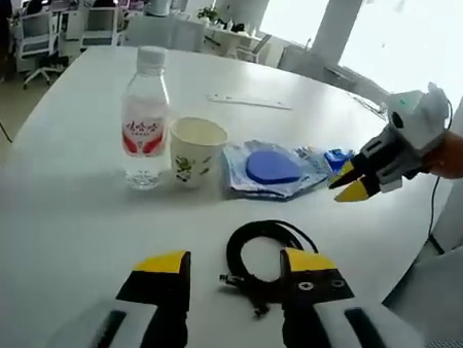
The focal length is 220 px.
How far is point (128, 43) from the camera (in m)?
0.925
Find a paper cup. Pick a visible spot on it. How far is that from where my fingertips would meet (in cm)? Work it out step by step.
Where the fingertips would meet: pixel (231, 240), depth ≈ 12.4 cm
Paper cup: pixel (193, 145), depth ≈ 24.6 cm
Forward = object depth - fingertip depth = 24.6 - 12.4 = 12.2 cm
Right of the fingertips ≈ -4.5 cm
Down from the fingertips ≈ -6.3 cm
Distance = sqrt(forward^2 + right^2 + down^2) = sqrt(12.2^2 + (-4.5)^2 + (-6.3)^2) = 14.4 cm
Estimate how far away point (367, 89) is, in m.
2.359
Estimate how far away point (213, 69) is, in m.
0.827
